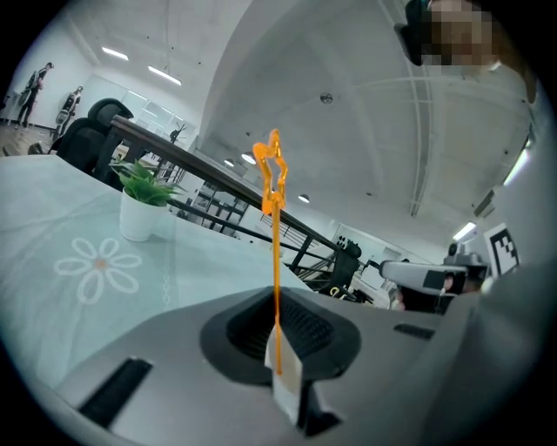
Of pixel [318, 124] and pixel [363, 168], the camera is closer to pixel [318, 124].
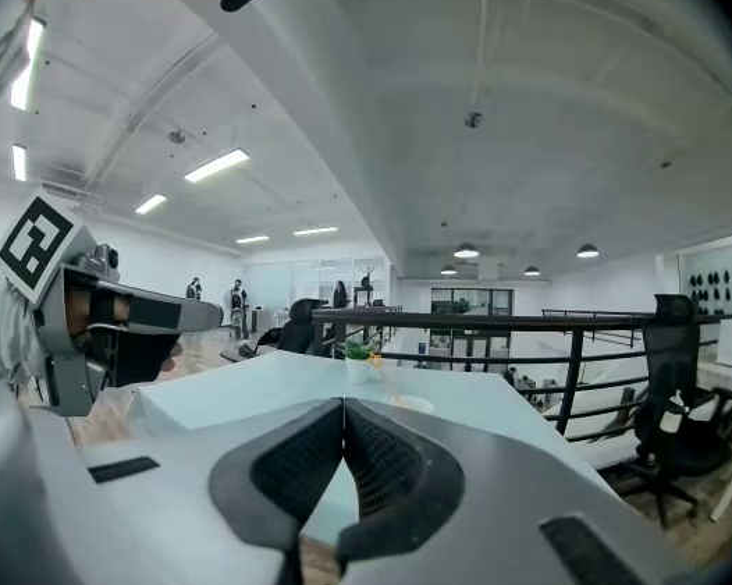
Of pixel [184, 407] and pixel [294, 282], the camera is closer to pixel [184, 407].
